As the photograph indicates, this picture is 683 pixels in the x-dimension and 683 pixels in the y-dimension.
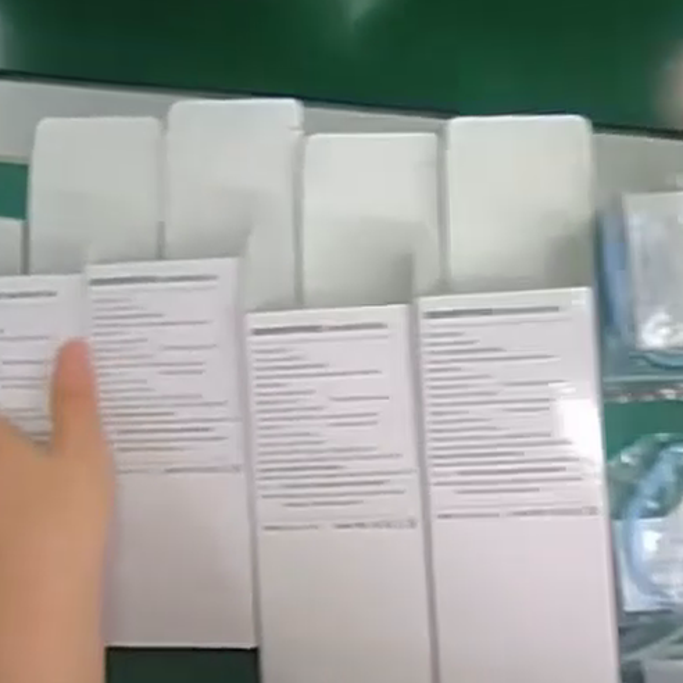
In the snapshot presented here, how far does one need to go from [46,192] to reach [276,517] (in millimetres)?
212

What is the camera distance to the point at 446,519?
41.5 centimetres

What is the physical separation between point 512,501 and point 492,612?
0.149ft

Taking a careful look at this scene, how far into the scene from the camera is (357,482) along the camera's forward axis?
425mm

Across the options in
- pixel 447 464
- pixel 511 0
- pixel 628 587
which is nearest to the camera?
pixel 447 464

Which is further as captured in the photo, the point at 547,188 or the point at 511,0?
the point at 511,0

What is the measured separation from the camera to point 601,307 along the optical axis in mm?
473

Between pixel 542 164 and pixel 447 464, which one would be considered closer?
pixel 447 464

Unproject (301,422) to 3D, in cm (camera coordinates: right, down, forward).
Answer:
(-1.6, 3.3, 42.4)

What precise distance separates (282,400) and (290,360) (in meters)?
0.02

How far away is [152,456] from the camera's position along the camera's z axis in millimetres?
443

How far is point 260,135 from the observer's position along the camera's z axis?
1.646 ft

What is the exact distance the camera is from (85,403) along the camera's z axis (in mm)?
434

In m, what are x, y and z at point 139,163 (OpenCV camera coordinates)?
(-0.102, -0.090, 0.517)

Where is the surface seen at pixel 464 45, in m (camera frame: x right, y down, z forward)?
(0.093, -0.224, 0.763)

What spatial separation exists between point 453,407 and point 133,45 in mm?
694

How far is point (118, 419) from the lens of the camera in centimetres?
44.4

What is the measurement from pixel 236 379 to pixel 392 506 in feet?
0.27

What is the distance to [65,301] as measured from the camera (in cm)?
45.0

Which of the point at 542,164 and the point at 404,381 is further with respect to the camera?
the point at 542,164

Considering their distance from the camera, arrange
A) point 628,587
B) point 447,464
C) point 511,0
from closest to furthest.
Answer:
point 447,464 → point 628,587 → point 511,0

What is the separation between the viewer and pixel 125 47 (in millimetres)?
988

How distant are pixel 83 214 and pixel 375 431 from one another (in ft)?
0.64
